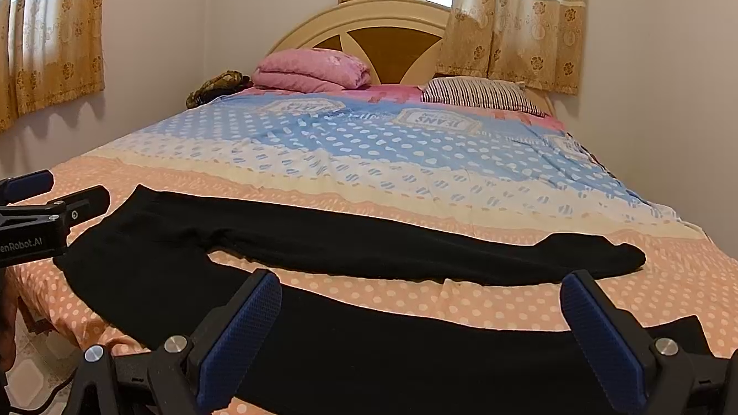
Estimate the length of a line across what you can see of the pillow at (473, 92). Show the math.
Physical size ≈ 52.5 cm
Opposite edges: (426, 86), (528, 99)
Size in pixels = √((528 − 426)² + (99 − 86)²) = 103 px
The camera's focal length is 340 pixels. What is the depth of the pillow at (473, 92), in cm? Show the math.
Distance from the camera = focal length × physical size / size in pixels = 340 × 52.5 / 103 = 173.3 cm
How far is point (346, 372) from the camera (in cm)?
24.3
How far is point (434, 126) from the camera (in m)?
1.16
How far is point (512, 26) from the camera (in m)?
1.75
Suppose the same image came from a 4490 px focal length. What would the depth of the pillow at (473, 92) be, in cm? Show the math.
Distance from the camera = focal length × physical size / size in pixels = 4490 × 52.5 / 103 = 2288.6 cm
